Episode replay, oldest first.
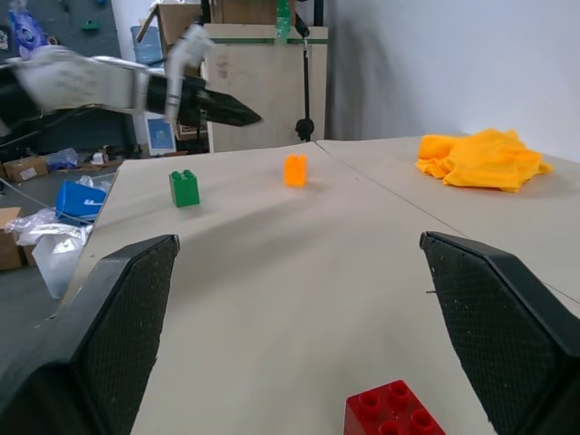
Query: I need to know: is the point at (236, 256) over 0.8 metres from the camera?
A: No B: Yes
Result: A
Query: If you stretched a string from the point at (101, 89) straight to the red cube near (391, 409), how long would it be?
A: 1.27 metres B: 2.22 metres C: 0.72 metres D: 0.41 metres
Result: D
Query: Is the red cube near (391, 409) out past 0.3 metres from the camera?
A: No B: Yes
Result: A
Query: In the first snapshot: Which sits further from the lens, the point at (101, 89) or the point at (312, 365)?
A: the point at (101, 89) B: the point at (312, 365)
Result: A
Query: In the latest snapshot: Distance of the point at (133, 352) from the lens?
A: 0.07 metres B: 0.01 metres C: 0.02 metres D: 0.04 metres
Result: A
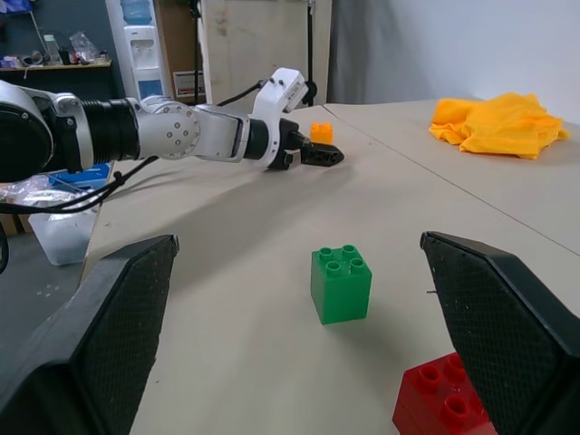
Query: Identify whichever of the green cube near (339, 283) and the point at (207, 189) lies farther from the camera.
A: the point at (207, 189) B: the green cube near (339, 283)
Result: A
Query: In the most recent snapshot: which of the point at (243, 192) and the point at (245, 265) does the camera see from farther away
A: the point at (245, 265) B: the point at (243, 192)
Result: B
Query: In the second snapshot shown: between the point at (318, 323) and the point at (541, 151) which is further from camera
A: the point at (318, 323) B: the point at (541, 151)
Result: B
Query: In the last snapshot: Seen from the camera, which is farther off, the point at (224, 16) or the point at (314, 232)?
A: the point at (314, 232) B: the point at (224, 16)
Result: B
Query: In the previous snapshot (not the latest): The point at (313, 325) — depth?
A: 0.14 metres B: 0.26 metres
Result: B
